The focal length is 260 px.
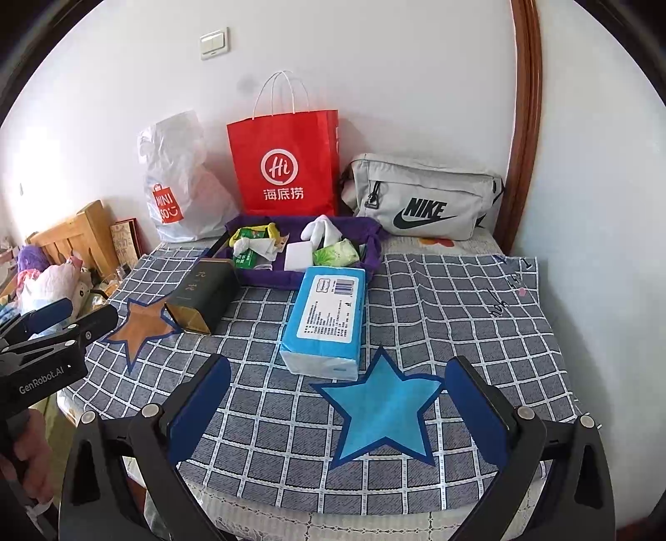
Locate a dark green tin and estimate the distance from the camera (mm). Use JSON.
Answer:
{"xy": [205, 296], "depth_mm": 344}

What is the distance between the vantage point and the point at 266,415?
0.268 m

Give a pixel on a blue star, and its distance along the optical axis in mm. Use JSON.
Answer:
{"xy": [383, 408], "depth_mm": 269}

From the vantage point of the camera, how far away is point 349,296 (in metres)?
0.339

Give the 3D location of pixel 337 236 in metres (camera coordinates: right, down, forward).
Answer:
(-0.001, -0.092, 0.496)

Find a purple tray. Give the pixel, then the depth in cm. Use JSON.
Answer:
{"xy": [377, 250], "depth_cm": 49.9}

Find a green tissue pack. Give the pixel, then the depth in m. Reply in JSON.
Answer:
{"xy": [338, 254], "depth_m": 0.449}

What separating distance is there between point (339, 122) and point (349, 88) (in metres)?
0.095

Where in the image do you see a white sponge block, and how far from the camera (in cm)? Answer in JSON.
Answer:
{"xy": [298, 256], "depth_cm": 45.4}

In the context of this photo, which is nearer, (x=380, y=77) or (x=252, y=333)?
(x=252, y=333)

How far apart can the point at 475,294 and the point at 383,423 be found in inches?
11.35

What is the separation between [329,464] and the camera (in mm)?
222

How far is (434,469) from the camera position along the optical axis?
208 millimetres

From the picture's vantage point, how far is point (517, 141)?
482 mm

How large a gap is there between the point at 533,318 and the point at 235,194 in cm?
74.3

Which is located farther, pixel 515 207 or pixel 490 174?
pixel 515 207

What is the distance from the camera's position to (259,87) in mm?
481

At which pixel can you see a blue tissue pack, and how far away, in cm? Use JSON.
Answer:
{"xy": [329, 317], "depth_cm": 31.3}

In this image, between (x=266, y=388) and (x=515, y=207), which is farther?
(x=515, y=207)

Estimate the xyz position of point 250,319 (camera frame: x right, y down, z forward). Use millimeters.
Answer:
(-141, 58, 392)

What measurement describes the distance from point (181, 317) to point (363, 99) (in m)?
0.605

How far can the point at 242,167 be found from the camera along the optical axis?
0.517 m

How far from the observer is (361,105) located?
511 mm
